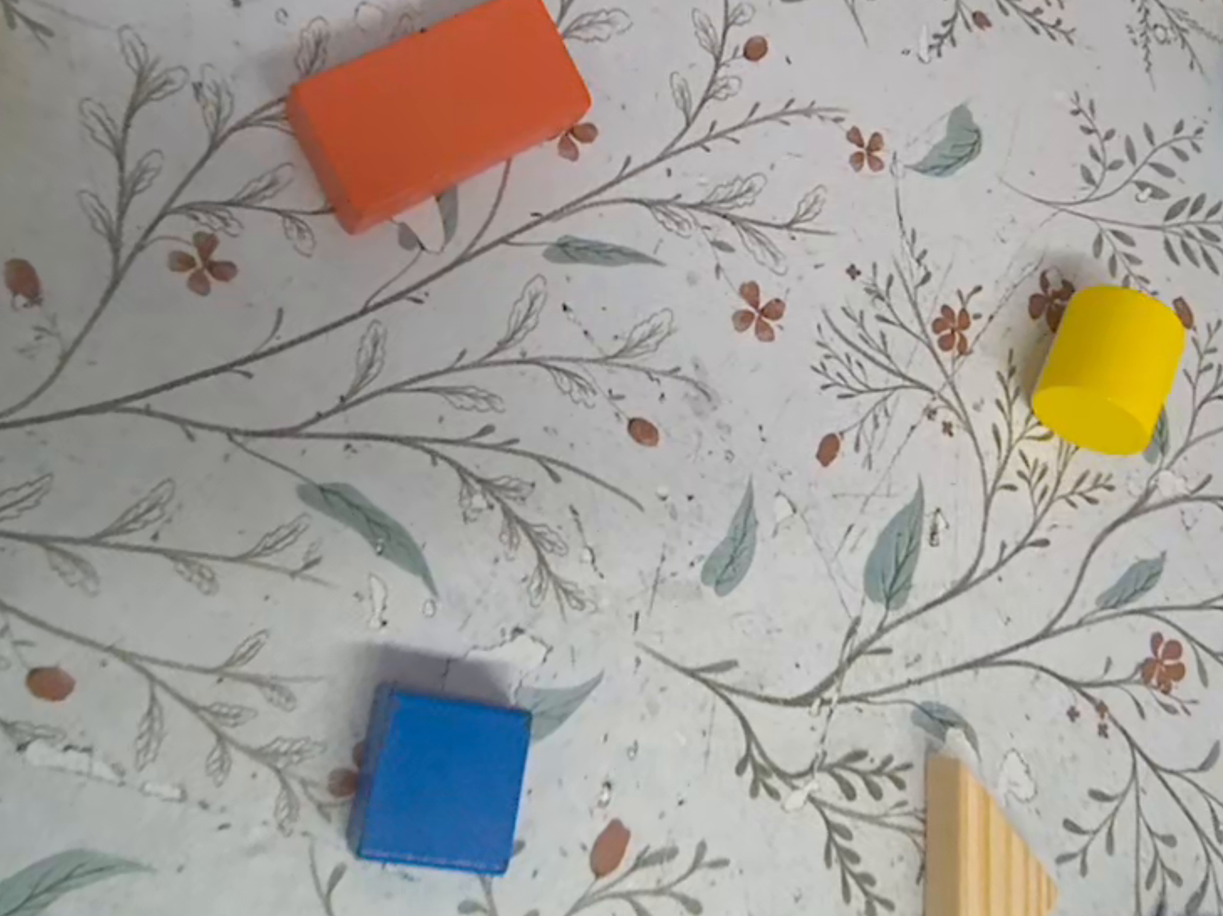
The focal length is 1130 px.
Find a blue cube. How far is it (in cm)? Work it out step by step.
Position in the image: (442, 779)
Edges: (361, 771), (523, 797)
Size in pixels = √((523 − 361)² + (797 − 771)²) = 164 px
True size ≈ 3.2 cm
Depth = focal length × true size ÷ size in pixels = 1130 × 3.2 ÷ 164 = 22.0 cm
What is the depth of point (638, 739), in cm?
25.0
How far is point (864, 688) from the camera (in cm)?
27.2
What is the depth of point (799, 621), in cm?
26.9
